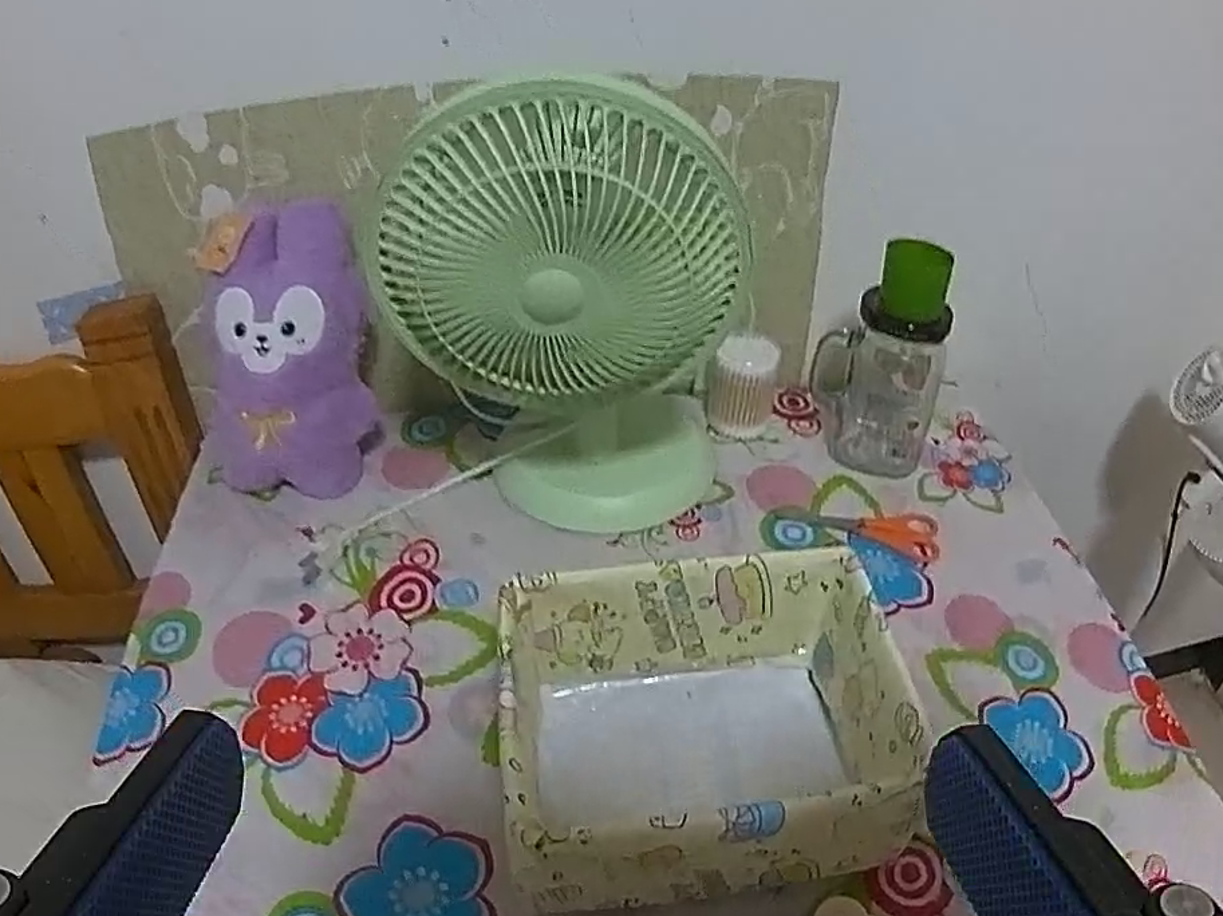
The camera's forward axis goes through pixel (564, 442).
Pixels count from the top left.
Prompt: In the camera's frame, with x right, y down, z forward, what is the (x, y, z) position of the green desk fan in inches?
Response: (-0.4, -5.0, 16.3)

